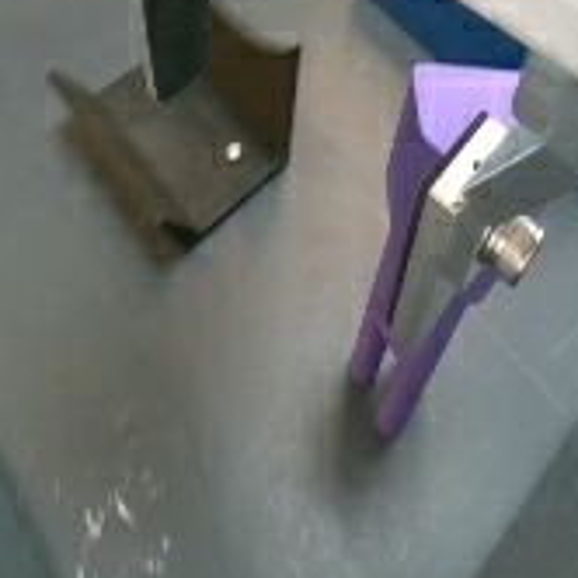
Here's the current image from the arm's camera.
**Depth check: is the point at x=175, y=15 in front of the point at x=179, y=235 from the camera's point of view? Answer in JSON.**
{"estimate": true}

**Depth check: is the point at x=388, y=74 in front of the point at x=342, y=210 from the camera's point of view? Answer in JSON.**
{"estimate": false}

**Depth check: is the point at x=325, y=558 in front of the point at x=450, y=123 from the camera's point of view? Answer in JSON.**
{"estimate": false}

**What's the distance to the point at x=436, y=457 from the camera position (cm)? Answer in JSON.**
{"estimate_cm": 29.3}

